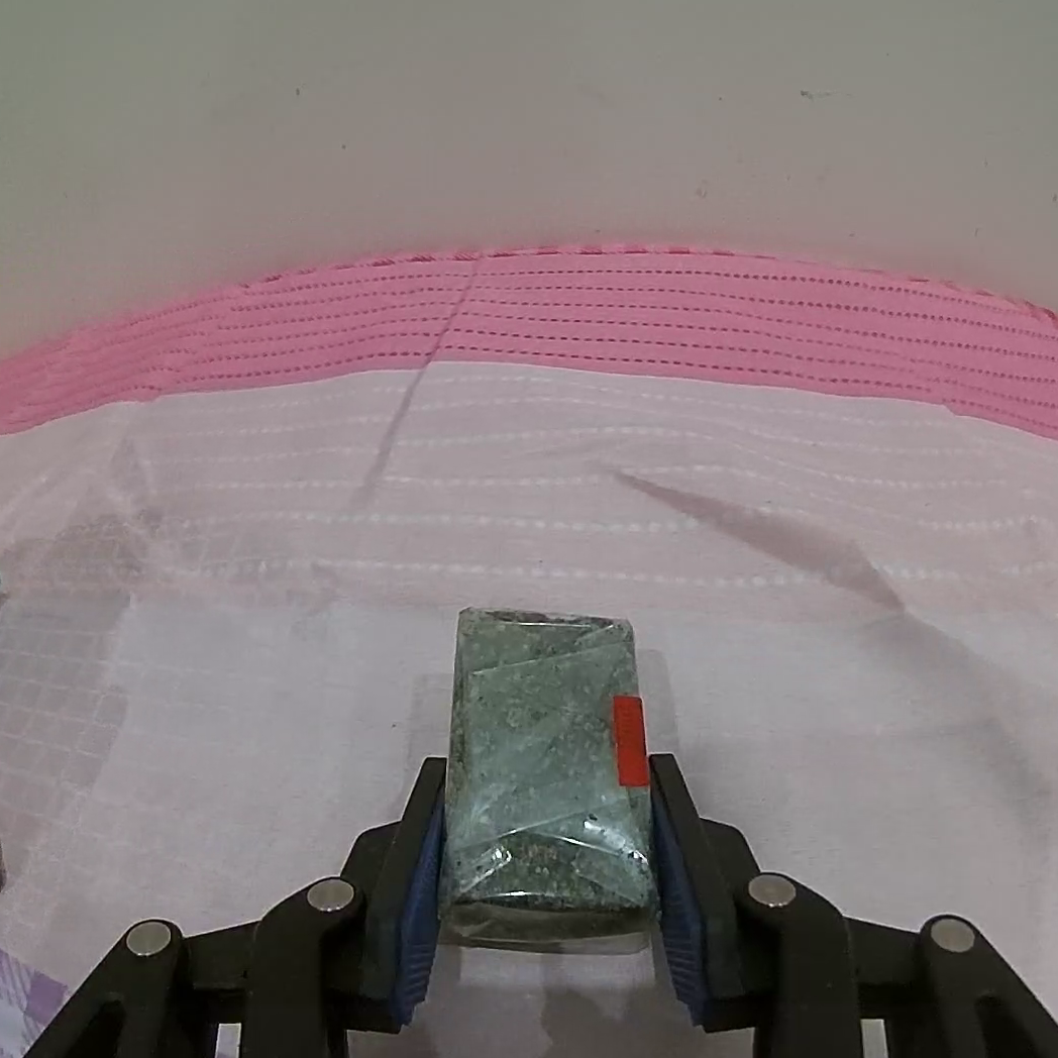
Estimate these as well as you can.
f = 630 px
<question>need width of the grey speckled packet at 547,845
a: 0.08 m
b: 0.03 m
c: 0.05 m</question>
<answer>b</answer>
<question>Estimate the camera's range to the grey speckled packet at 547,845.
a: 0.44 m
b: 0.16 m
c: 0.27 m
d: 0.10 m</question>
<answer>d</answer>
